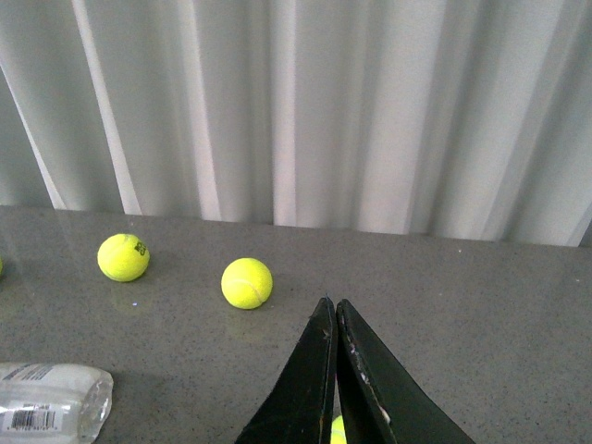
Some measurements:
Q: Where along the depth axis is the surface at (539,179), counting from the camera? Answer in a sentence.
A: From where the picture was taken, the surface at (539,179) is about 65.1 cm away.
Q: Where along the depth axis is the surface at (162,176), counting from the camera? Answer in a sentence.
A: From where the picture was taken, the surface at (162,176) is about 69.2 cm away.
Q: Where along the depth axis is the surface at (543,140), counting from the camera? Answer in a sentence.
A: From where the picture was taken, the surface at (543,140) is about 61.0 cm away.
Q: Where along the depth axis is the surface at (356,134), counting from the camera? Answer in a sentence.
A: From where the picture was taken, the surface at (356,134) is about 63.1 cm away.
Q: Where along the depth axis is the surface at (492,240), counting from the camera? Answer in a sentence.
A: From where the picture was taken, the surface at (492,240) is about 68.7 cm away.
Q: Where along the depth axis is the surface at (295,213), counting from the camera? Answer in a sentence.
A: From where the picture was taken, the surface at (295,213) is about 67.9 cm away.
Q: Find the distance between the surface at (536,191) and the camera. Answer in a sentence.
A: Relative to the camera, the surface at (536,191) sits at a depth of 66.3 cm.
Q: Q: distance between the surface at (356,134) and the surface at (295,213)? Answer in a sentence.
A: The real-world distance between the surface at (356,134) and the surface at (295,213) is approximately 17.6 cm.
